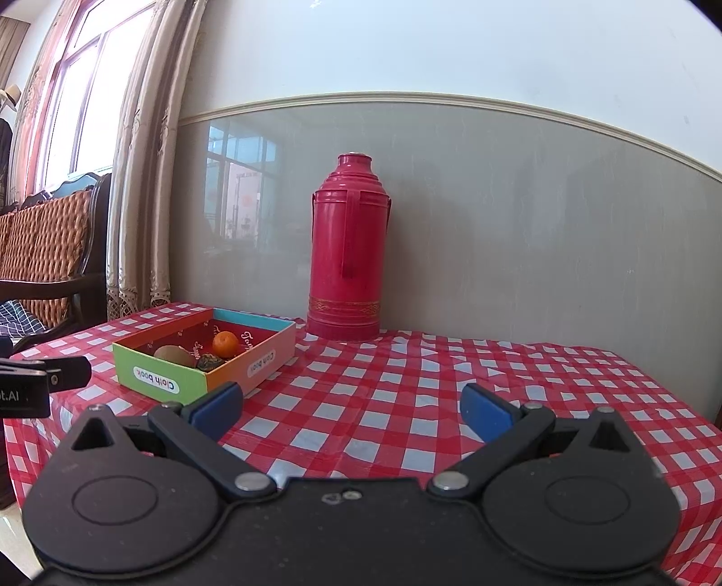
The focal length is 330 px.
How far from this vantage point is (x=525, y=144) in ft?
2.035

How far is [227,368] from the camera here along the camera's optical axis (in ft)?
1.114

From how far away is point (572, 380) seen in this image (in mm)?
471

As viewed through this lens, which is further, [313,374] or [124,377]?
[313,374]

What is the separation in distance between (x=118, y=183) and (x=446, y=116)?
0.862 meters

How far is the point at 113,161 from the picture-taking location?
0.725 m

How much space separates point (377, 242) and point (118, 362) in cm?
47.6

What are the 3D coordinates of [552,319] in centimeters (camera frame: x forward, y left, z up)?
(66.9, -45.6, -3.3)

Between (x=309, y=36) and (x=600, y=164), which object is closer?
(x=600, y=164)

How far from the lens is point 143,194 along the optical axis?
0.751m

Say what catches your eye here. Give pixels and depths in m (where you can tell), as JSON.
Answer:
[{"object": "tall red thermos", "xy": [346, 253], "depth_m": 0.582}, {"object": "dark fruit", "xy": [209, 361]}, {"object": "brown kiwi", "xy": [174, 355]}]

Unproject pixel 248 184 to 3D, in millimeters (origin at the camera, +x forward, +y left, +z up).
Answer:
(791, 265, 309)

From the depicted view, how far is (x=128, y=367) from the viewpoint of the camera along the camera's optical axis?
337 millimetres

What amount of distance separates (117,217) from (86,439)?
3.010ft

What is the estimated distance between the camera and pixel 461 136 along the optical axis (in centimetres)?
65.4

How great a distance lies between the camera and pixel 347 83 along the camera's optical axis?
69.7cm

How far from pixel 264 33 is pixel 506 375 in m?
1.066
